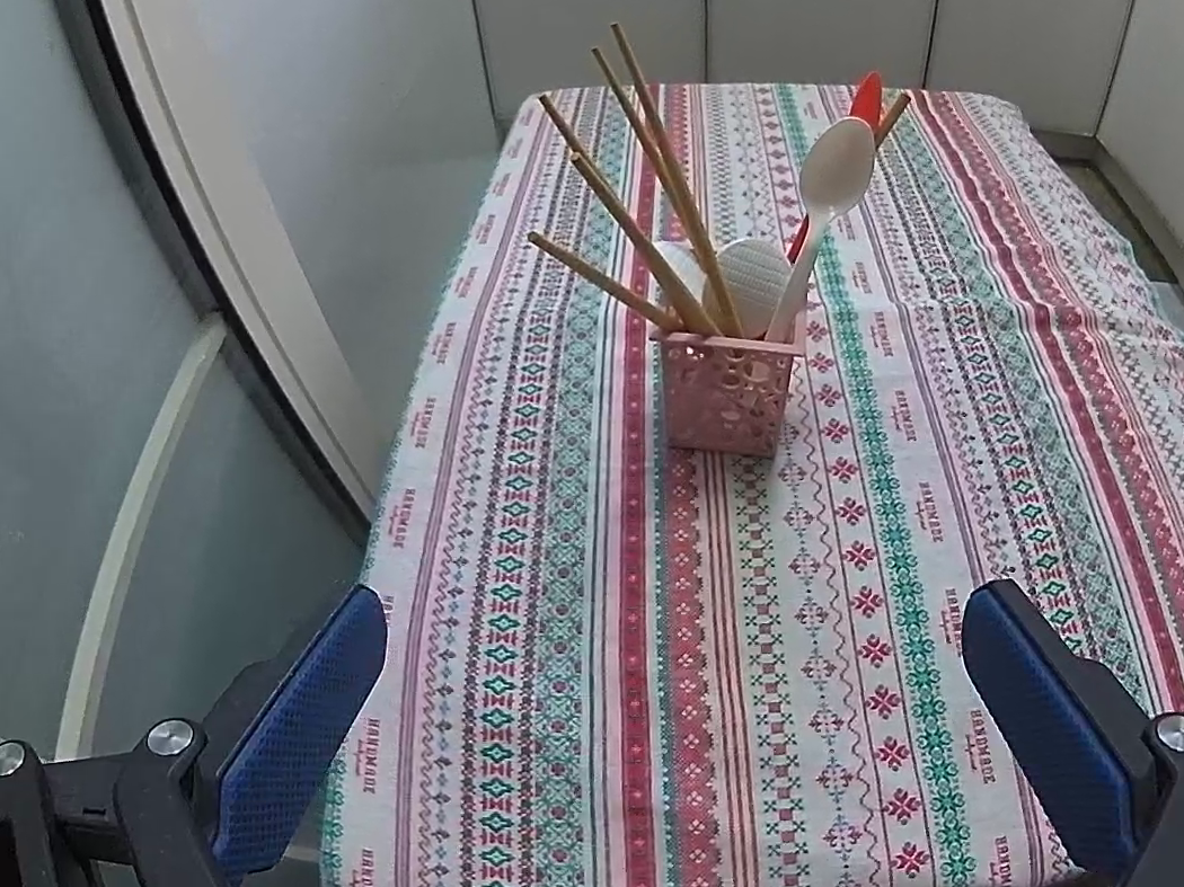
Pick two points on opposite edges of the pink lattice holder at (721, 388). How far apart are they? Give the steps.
Actual size ≈ 6.7 cm
Opposite edges: (663, 388), (786, 401)
Apparent size = sqrt((786 - 663)^2 + (401 - 388)^2) = 124 px
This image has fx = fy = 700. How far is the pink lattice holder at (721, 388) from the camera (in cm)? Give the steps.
Depth = focal length * actual size / apparent size = 700 * 6.7 / 124 = 37.8 cm
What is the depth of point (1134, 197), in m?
1.090
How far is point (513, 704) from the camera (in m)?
0.318
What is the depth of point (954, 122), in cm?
70.4
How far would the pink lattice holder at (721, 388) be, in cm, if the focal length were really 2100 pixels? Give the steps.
Depth = focal length * actual size / apparent size = 2100 * 6.7 / 124 = 113.5 cm
